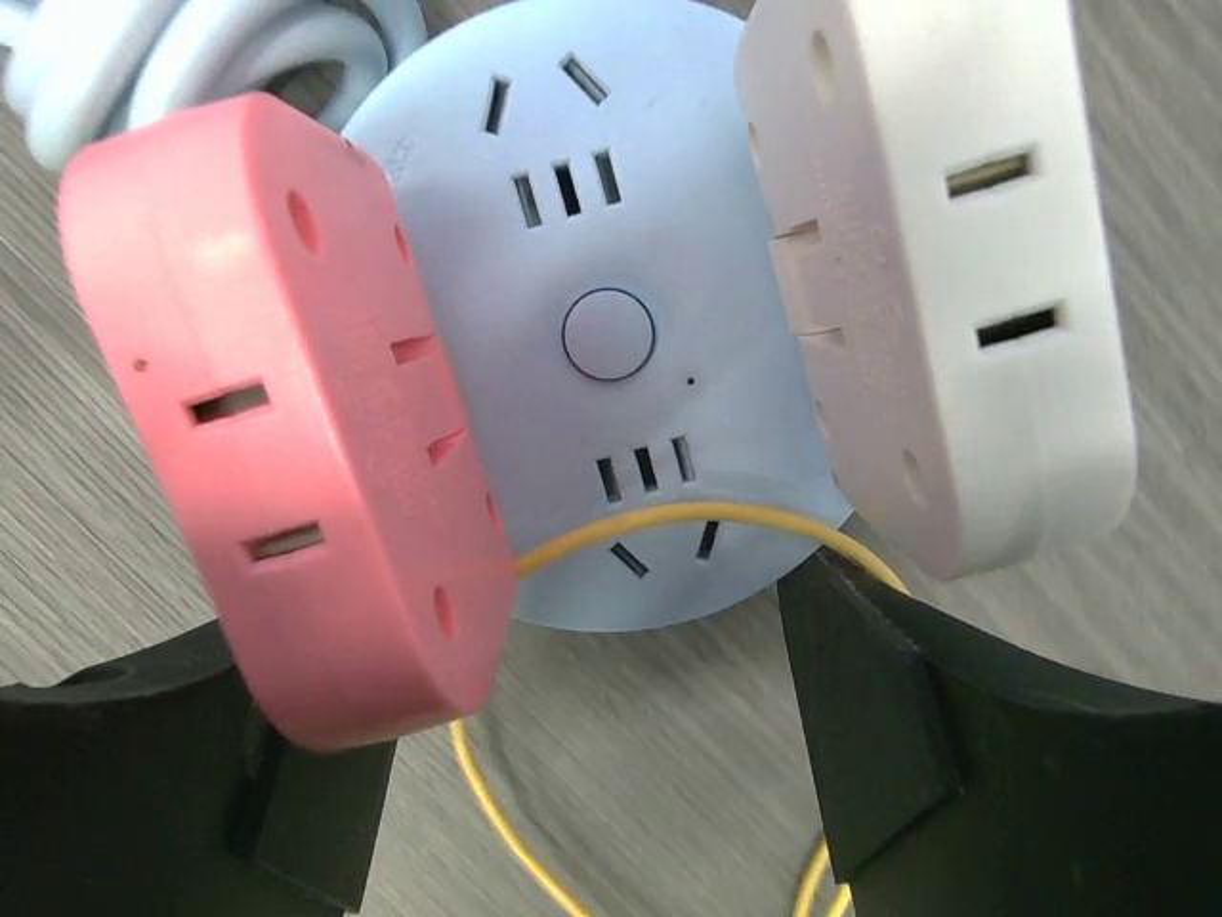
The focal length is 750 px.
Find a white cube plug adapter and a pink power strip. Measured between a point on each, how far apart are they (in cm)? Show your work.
White cube plug adapter: at (919, 132), depth: about 5.8 cm
Pink power strip: at (239, 256), depth: about 5.8 cm
Gap across the image: about 5.4 cm
Depth gap = 5.8 - 5.8 = 0.0 cm
Total distance = sqrt(gap across the image^2 + depth gap^2) = sqrt(5.4^2 + 0.0^2) = 5.4 cm
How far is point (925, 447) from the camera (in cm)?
7.0
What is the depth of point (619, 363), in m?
0.116
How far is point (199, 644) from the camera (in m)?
0.085
